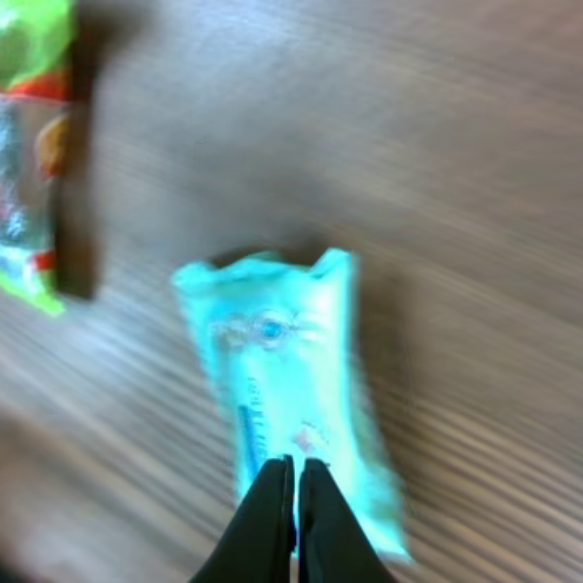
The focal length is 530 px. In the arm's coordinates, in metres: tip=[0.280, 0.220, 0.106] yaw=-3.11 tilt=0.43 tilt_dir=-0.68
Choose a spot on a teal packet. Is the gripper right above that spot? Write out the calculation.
Teal packet: at (269, 308)
Spot straight below the gripper: (394, 340)
Error right in the picture ≈ -0.038 m
Error up in the picture ≈ 0.016 m
Picture right, in the arm's axes = (cos(yaw), sin(yaw)) = (cos(-3.11), sin(-3.11)) = (-1.000, -0.032)
Picture up, in the arm's axes = (-sin(yaw), cos(yaw)) = (0.032, -1.000)
Move = error right * picture right + error up * picture up = -0.038 * (-1.000, -0.032) + 0.016 * (0.032, -1.000) = (0.039, -0.015) m
Goal = tip + move = (0.280, 0.220) + (0.039, -0.015) = (0.319, 0.205) m
Length of the move = sqrt(0.039^2 + (-0.015)^2) = 0.042 m
Lined up (within 0.02 m)? 0.042 >= 0.02, so no
